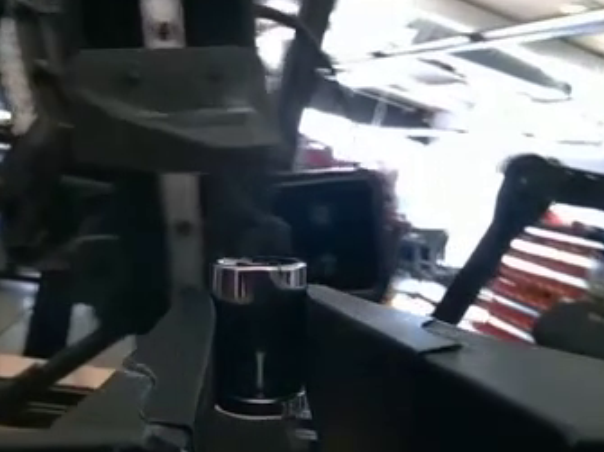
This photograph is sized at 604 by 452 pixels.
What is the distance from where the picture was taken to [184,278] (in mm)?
181

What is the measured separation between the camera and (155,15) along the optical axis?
0.174 m

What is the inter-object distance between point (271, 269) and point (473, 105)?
5.432 meters

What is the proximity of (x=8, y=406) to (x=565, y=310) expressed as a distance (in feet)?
7.702

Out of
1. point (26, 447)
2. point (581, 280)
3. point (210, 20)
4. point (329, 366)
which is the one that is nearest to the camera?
point (26, 447)

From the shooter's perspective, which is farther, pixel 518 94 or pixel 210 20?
pixel 518 94

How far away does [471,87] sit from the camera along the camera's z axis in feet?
17.064

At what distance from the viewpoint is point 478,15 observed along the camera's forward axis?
4.952 m

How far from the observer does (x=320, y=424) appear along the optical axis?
0.308 ft

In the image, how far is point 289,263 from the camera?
0.108 metres

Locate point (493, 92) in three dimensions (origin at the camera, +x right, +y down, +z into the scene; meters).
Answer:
(1.590, -1.136, 5.235)

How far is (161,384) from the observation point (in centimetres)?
6.8

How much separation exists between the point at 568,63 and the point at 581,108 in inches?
15.84

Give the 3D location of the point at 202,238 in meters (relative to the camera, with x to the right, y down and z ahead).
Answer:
(-0.032, 0.004, 0.183)

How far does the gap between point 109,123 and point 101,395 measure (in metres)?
0.094

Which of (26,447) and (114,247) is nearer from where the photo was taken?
(26,447)

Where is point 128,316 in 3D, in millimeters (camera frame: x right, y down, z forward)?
(-57, 30, 187)

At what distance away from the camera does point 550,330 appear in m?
2.470

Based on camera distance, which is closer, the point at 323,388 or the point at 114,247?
the point at 323,388

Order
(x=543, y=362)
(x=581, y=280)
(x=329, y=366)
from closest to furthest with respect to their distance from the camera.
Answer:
(x=543, y=362), (x=329, y=366), (x=581, y=280)

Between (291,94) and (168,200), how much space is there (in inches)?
18.04

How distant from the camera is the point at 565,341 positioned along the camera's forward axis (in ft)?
7.893

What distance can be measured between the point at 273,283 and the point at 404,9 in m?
5.106
